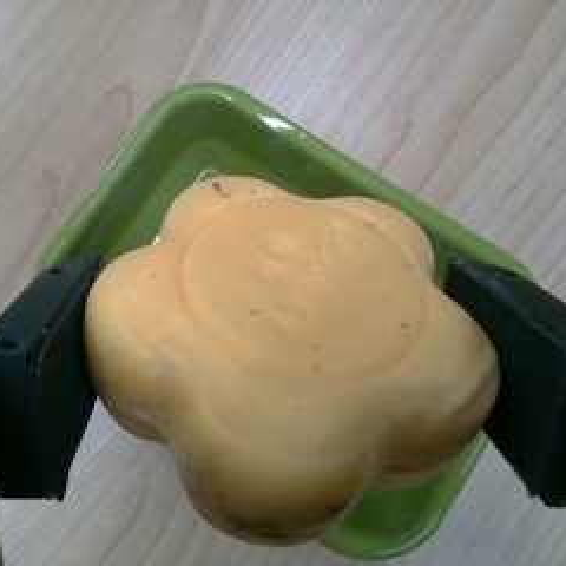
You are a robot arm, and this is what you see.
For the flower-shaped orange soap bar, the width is 5.1 cm.
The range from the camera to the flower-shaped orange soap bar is 6.6 cm.
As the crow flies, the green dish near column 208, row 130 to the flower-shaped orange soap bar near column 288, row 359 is 10.9 cm.
